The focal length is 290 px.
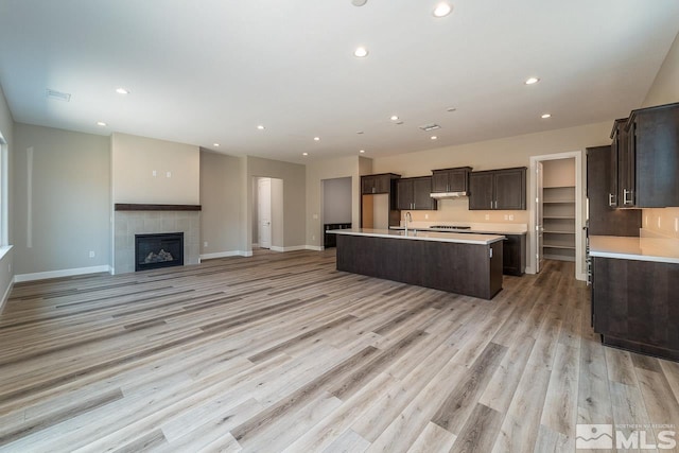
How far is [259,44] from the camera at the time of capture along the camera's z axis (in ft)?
8.96

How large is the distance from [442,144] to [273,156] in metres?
4.62

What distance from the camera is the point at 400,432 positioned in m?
1.61

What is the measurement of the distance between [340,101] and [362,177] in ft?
13.5

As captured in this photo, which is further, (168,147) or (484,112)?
(168,147)

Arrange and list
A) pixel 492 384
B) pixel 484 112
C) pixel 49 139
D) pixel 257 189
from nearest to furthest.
pixel 492 384
pixel 484 112
pixel 49 139
pixel 257 189

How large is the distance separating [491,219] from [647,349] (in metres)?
4.25

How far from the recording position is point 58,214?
557 centimetres

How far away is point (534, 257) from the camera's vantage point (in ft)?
19.1

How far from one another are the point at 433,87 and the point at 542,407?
3.49m

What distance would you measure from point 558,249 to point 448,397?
7625 mm

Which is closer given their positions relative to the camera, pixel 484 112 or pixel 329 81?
pixel 329 81

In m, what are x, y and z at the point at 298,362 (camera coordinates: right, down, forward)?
(-0.34, 1.12, 2.37)

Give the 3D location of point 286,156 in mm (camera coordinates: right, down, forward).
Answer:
(-1516, -2021, 8289)

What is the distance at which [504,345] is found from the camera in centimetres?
267

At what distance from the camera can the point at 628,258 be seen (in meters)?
2.51

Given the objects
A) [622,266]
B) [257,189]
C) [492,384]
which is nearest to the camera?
[492,384]

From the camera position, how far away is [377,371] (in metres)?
2.23

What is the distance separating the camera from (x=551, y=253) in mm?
7723

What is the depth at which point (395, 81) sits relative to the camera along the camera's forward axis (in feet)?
11.6

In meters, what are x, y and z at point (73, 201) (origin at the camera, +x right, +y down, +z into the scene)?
(-5.31, -0.51, 5.73)

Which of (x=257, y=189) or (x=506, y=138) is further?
(x=257, y=189)

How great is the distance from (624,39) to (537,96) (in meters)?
1.27
